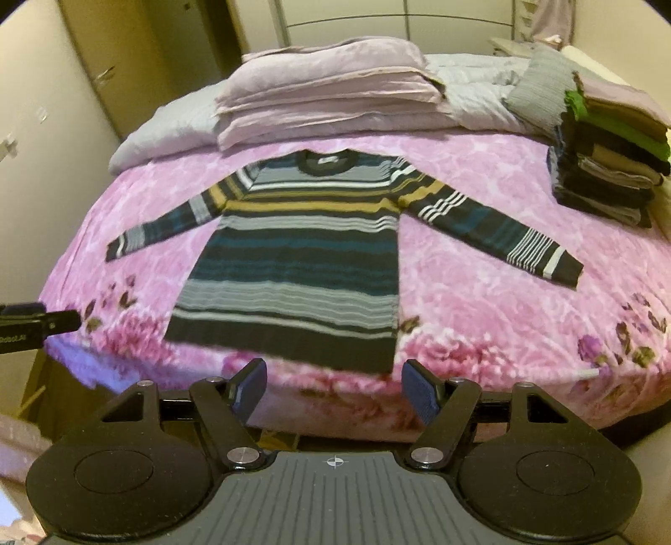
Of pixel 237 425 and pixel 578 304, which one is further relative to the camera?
pixel 578 304

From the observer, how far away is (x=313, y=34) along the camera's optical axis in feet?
5.683

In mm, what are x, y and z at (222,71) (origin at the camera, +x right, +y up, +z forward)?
(-1336, 2585, 2841)

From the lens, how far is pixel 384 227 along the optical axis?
0.654 m

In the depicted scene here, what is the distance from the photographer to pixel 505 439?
2.30 inches

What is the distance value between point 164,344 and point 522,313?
2.258 ft

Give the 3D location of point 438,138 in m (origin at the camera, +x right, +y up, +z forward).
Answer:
(0.322, 0.476, 0.861)

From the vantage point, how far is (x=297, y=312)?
0.554 m

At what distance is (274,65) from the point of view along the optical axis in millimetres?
818

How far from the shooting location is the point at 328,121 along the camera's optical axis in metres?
0.892

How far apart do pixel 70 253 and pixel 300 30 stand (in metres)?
2.117

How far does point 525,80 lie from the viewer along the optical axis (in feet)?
2.418

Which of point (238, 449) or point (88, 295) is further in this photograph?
point (88, 295)

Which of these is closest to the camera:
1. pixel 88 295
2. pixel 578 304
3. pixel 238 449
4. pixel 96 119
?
pixel 238 449

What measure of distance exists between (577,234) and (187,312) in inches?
35.32

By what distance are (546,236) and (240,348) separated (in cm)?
67.8

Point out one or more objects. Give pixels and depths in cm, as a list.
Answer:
- sweater (293, 268): 61.7 cm

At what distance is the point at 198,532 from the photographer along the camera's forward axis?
3.5 centimetres
